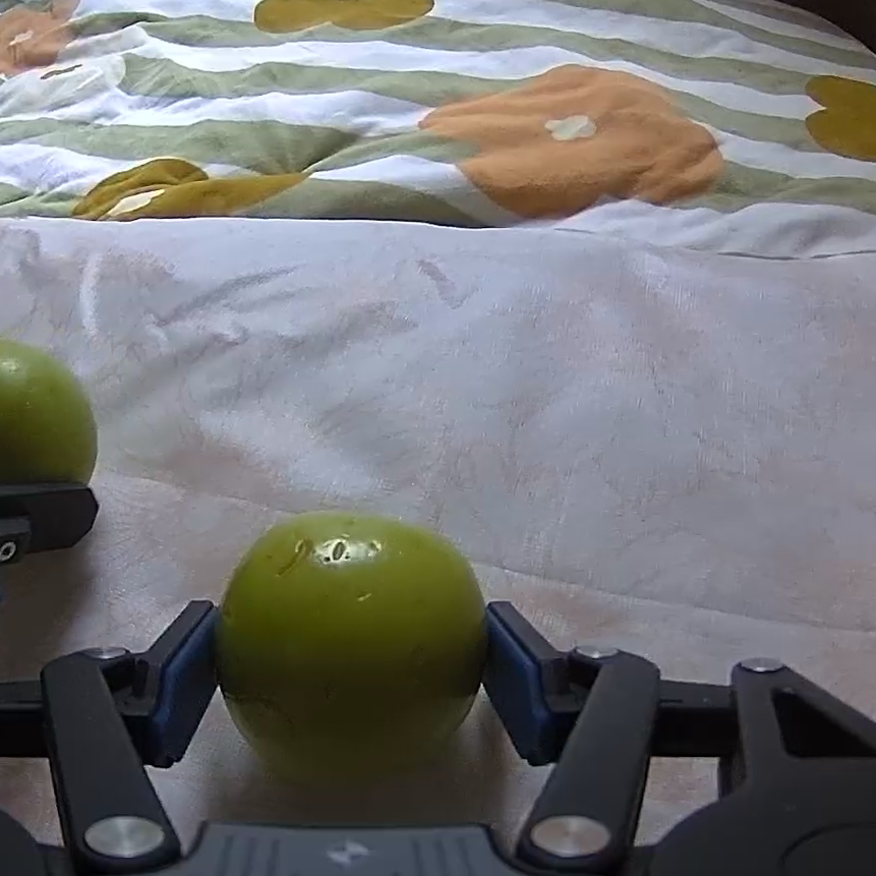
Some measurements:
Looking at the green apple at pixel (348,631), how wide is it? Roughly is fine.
45 millimetres

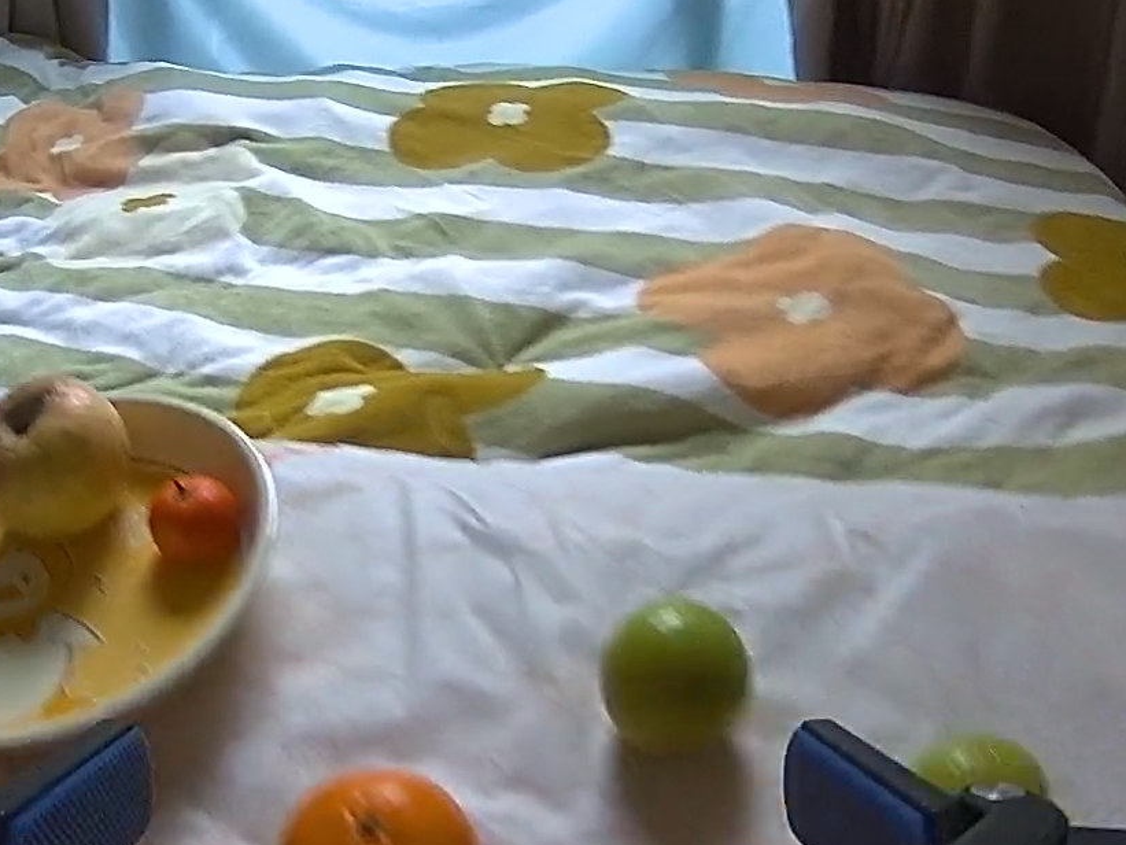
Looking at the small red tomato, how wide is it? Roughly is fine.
38 millimetres

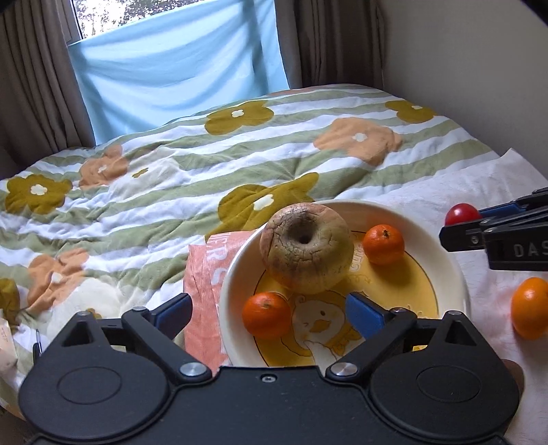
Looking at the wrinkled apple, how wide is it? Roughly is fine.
68 millimetres

